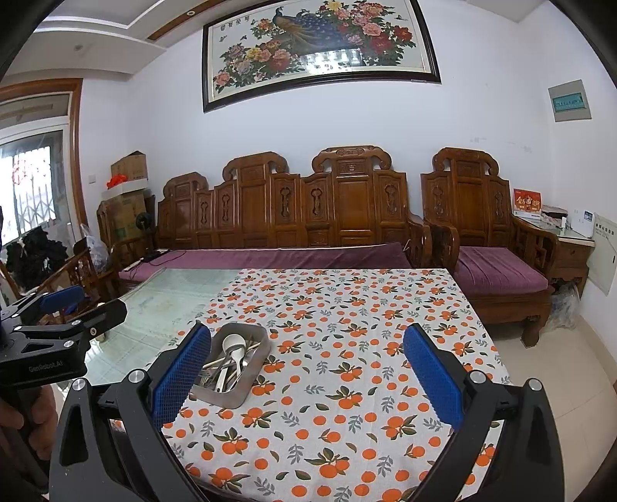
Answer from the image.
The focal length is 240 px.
How far is the tray near x=228, y=398 from the spot at pixel x=166, y=379 in inches? A rough figure will do.
Approximately 15 inches.
Now find how far the spot at pixel x=486, y=228 is from the spot at pixel x=110, y=306. Report lengths in inches. A rough figure will do.
Approximately 69 inches.
Please report the distance between the lens and the tray near x=228, y=398. Report lengths in inches. A rough figure will do.
14 inches.
From this vantage point, how far off is the spot at pixel x=350, y=293 in inches? A rough figure will do.
That's 29 inches.
